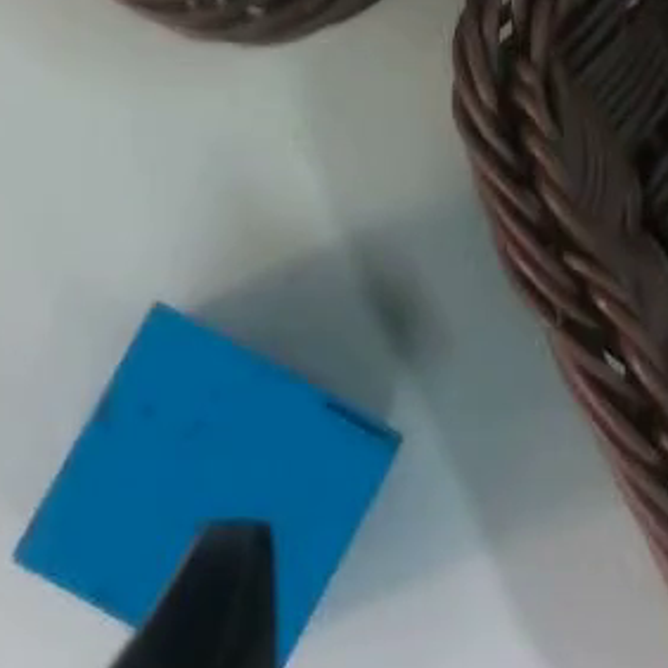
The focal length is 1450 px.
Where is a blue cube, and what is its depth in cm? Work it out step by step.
Pixel: (204, 432)
Opposite edges: (83, 430), (335, 566)
Span in the image = sqrt((335 - 83)^2 + (566 - 430)^2) = 286 px
Real span: about 4.8 cm
Depth = focal length * real span / span in the image = 1450 * 4.8 / 286 = 24.3 cm
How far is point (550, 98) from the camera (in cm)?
24.1
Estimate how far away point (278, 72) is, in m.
0.30
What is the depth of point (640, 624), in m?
0.29
